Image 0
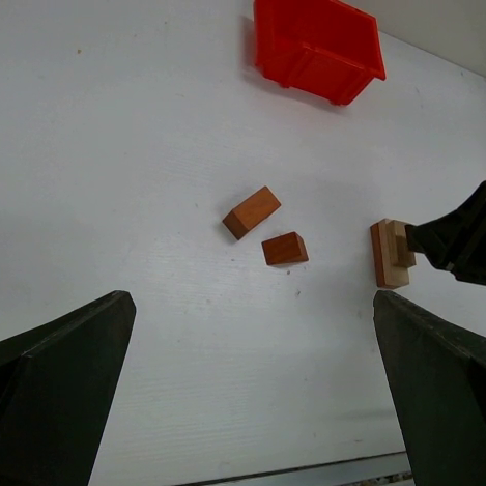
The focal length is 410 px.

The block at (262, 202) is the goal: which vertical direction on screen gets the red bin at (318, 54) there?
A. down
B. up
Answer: A.
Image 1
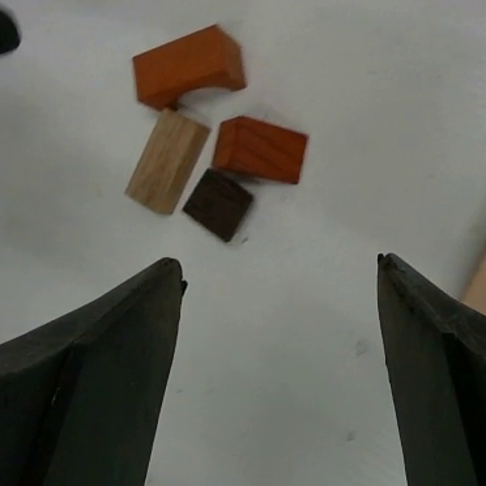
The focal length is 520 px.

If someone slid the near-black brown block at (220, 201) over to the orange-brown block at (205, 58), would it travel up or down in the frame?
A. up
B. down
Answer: A.
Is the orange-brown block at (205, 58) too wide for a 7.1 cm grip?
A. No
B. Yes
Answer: A.
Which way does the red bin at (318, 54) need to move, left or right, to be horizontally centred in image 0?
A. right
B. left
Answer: B.
